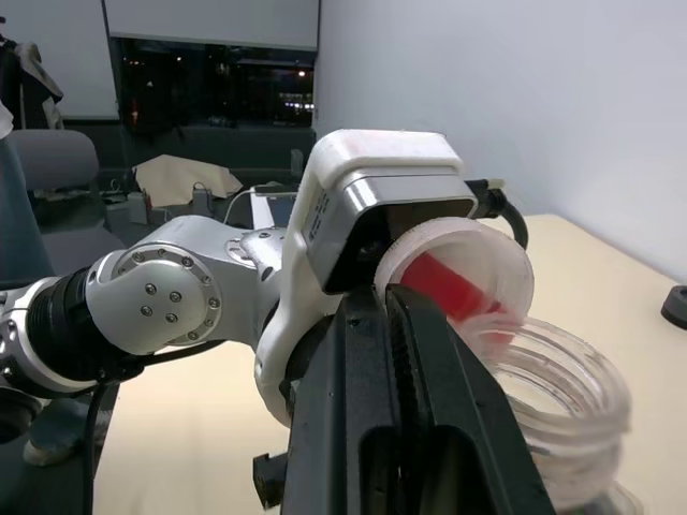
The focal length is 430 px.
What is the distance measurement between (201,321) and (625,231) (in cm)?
77.4

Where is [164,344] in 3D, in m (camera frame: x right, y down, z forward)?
(-0.092, 0.046, 0.223)

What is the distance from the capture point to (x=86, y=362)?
0.23 metres

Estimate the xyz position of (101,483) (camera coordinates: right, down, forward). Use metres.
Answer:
(-0.172, 0.163, 0.303)

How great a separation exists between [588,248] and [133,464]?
742mm

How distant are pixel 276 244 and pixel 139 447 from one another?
231 millimetres

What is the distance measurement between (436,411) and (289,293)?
0.10 m

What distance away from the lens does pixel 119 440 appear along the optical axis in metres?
0.34

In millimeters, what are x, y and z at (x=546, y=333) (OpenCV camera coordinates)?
(63, 22, 126)

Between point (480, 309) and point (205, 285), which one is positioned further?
point (205, 285)

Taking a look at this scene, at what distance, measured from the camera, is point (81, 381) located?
0.786ft

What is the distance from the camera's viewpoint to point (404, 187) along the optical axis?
117 millimetres

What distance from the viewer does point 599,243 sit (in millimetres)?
752

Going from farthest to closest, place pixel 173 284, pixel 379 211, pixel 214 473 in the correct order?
pixel 214 473 → pixel 173 284 → pixel 379 211

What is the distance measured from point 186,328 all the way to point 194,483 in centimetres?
16.2

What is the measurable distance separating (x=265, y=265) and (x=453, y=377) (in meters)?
0.15

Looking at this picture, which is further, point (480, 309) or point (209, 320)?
point (209, 320)

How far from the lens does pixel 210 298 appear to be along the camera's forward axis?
0.21 metres

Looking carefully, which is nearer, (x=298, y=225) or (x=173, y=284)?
(x=298, y=225)

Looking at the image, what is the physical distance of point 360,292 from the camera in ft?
0.31

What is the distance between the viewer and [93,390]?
25.2 centimetres

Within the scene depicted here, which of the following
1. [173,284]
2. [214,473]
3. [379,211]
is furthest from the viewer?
[214,473]

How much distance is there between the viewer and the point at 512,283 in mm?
116
